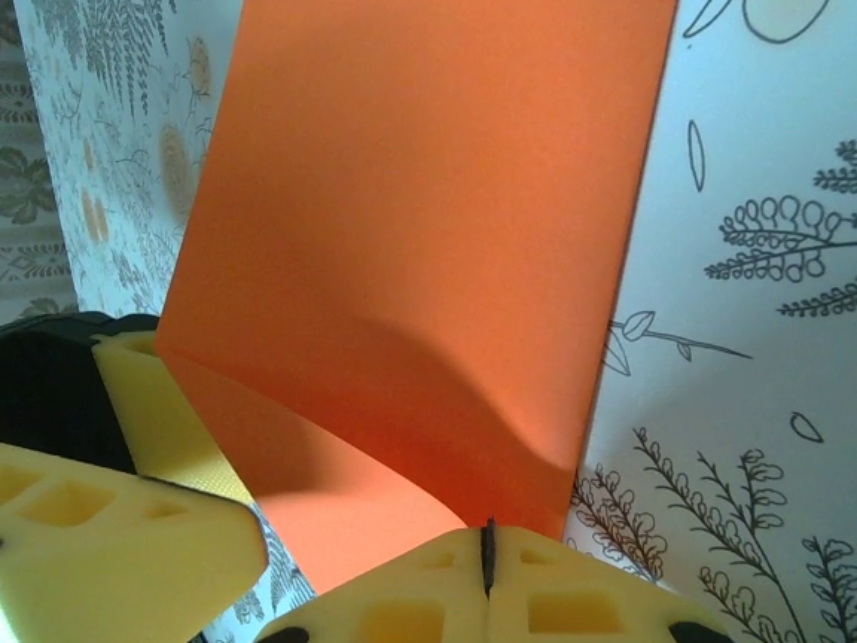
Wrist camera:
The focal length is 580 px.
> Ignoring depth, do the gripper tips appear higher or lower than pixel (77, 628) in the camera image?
In the camera image, the gripper tips appear higher than pixel (77, 628).
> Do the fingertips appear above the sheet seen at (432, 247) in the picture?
No.
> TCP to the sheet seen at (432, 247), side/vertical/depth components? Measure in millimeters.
You'd move 9 mm to the left, 42 mm up and 30 mm forward.
